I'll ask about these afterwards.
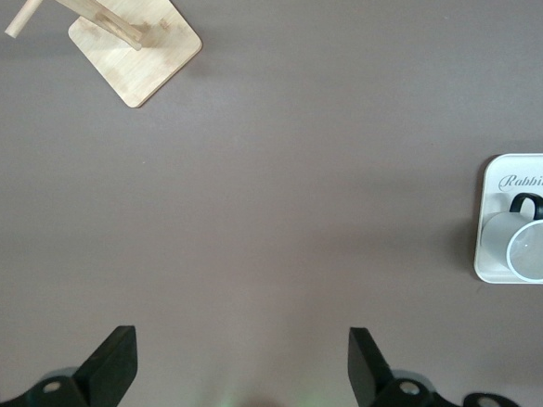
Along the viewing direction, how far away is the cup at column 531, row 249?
23.8 inches
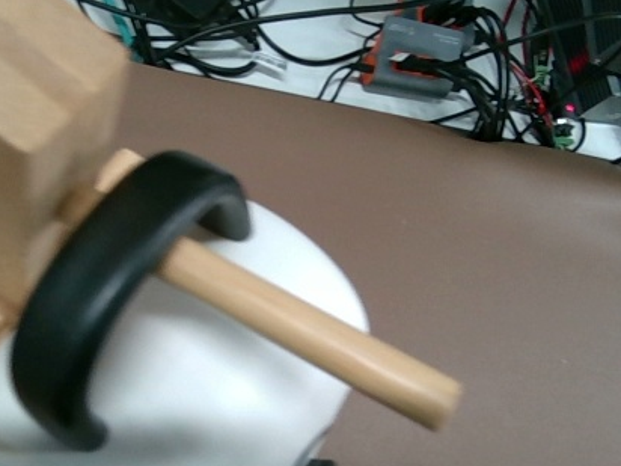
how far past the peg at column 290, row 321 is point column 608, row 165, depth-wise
24.5 inches
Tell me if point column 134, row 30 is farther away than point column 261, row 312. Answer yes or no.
yes
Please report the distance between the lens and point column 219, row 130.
19.8 inches
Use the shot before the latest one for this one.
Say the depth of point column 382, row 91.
22.8 inches
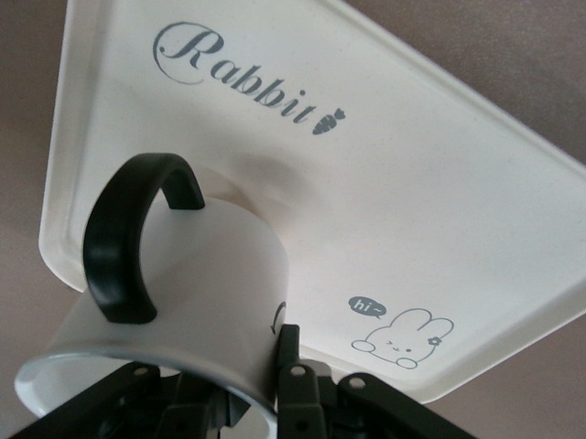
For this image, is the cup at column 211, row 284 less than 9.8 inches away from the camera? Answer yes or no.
yes
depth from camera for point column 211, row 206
6.1 inches
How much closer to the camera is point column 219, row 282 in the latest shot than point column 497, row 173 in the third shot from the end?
18.3 inches
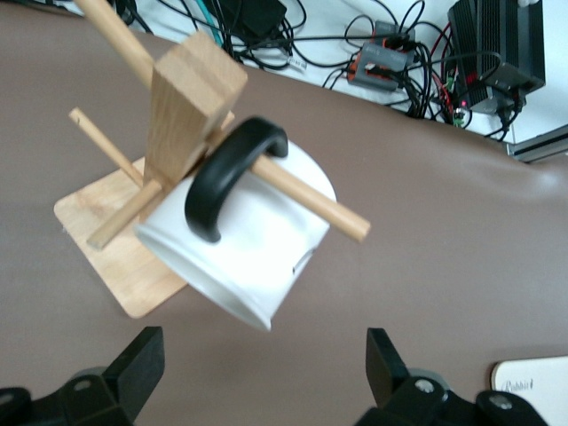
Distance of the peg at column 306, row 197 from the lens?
5.7 inches
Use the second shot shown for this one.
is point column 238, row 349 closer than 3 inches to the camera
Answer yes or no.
no
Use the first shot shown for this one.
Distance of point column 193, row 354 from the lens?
26.8 inches
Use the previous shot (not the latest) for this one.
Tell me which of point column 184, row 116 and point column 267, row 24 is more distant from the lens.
point column 184, row 116
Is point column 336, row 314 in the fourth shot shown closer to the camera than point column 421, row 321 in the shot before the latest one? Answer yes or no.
no
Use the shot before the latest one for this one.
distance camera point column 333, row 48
5.8 inches
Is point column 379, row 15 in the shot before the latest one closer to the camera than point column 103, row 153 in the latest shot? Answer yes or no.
yes
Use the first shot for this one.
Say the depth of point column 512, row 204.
23.4 inches
